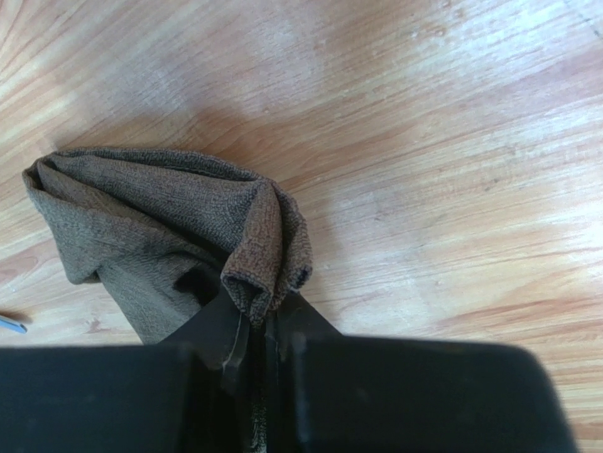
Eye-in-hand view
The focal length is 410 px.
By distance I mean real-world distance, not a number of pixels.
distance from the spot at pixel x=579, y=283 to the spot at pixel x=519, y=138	0.07 m
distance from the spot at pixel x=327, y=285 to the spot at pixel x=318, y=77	0.09 m
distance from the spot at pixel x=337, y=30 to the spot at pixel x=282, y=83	0.02 m
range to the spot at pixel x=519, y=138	0.13 m
